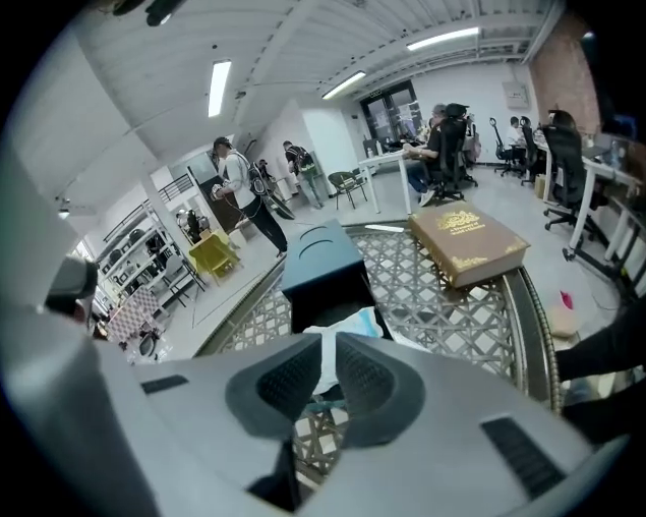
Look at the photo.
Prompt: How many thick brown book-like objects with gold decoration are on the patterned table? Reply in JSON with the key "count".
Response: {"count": 1}

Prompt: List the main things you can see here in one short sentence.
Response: There is a gripper, a dark box, a white cloth or tissue, a brown book-like object, a patterned table, desks, chairs, shelves and several people.

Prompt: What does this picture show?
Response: A gripper holds a white cloth or tissue by a dark open box on a patterned table, with people and desks in a bright office or workshop behind.

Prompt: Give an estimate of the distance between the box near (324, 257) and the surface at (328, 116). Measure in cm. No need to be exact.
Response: 487

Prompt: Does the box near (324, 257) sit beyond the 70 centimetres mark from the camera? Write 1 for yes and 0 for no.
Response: 0

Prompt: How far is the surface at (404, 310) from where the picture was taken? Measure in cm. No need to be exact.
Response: 23

